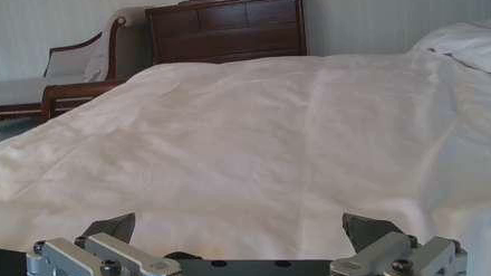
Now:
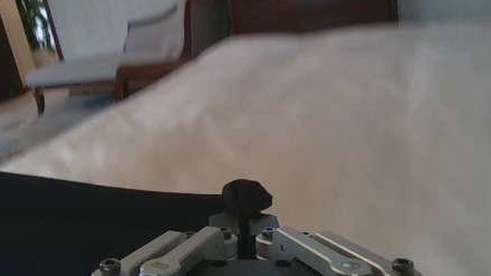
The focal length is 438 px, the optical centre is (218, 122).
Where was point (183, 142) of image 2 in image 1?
[124, 141]
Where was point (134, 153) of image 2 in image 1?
[80, 150]
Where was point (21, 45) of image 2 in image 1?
out of view
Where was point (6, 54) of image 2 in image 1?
out of view
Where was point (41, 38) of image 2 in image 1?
out of view
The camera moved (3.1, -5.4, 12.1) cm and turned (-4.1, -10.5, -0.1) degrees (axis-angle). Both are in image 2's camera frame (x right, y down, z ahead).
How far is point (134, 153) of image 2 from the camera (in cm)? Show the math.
Same point in image 1: (80, 150)
Lens distortion: small
Without the rotation = (80, 150) rotated by (4.1, 10.5, 0.1) degrees = (165, 118)
Parallax in y = 118 - 153 = -35 px
Pixels from centre = 118 - 122 = -4 px
Depth = (focal length * move down - pixels from centre * move ahead) / parallax = (438 * (-5.4) - (-4) * 12.1) / (-35) = (-2365.2 - (-48.4)) / (-35) = -2316.8 / (-35) = 66.2 cm
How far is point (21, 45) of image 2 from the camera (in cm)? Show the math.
Same point in image 1: out of view, so can't triangulate
Estimated depth: about 496.4 cm
